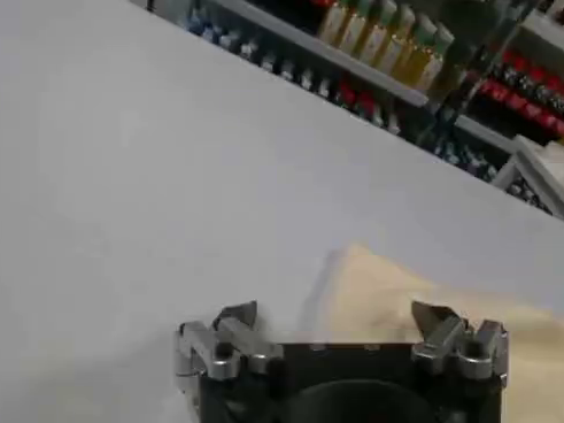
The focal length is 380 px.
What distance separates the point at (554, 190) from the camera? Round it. 90 cm
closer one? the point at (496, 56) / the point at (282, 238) the point at (282, 238)
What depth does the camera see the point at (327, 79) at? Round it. 142 cm
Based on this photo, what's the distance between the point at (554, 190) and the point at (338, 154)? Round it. 76 cm
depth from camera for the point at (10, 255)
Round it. 22 cm
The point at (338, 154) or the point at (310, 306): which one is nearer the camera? the point at (310, 306)
